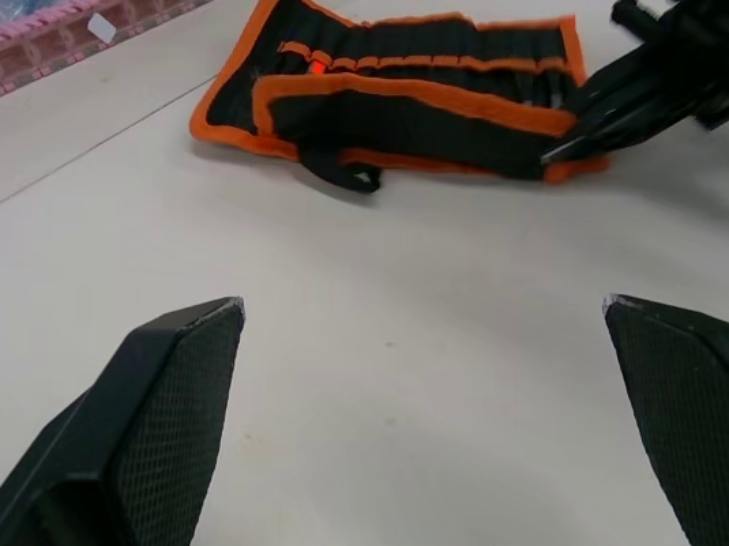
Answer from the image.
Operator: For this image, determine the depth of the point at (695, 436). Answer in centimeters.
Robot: 7.3
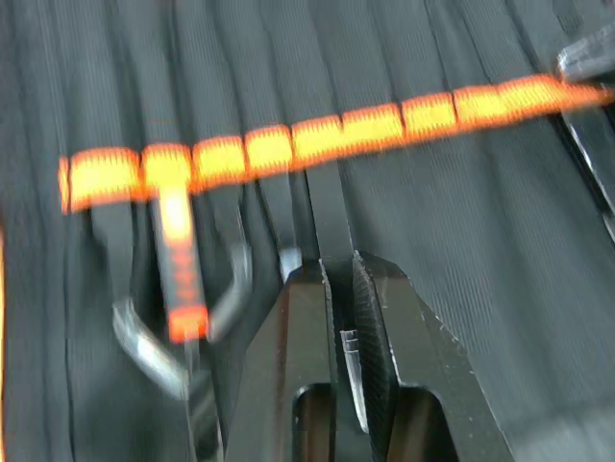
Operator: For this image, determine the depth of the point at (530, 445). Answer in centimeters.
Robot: 9.4
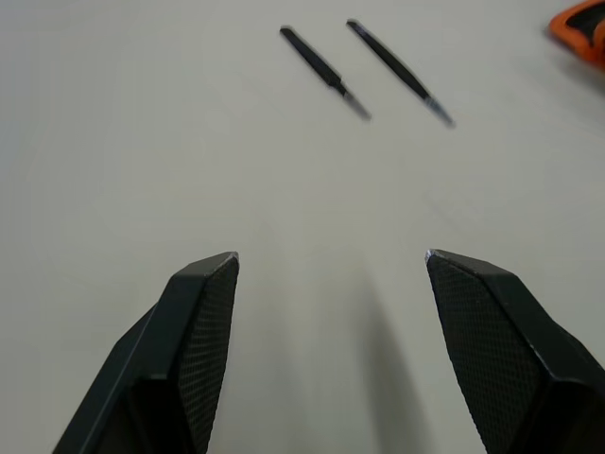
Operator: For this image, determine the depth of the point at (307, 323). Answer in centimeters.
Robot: 12.1
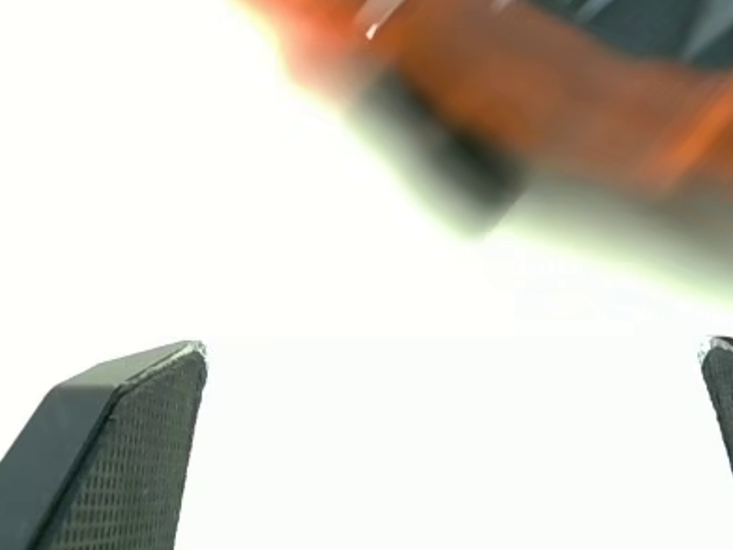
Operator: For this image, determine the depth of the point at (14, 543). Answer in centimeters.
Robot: 5.8
